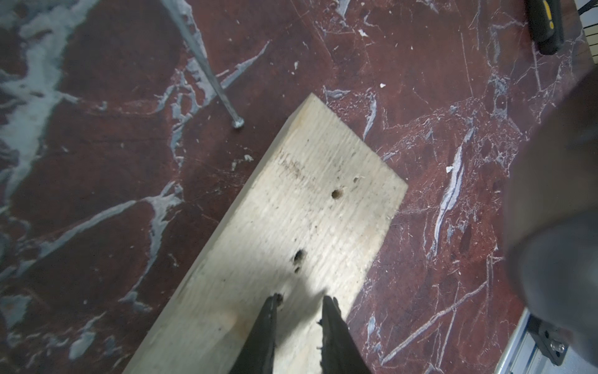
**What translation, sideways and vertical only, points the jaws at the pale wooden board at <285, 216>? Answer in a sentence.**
You'd go 0.3 inches left and 1.2 inches up.

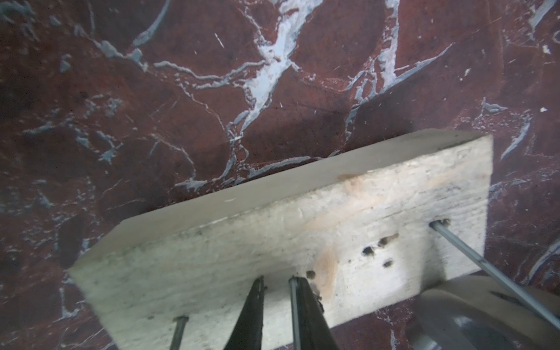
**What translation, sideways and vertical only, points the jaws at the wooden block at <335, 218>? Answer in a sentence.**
You'd go 1.0 inches right and 1.1 inches up.

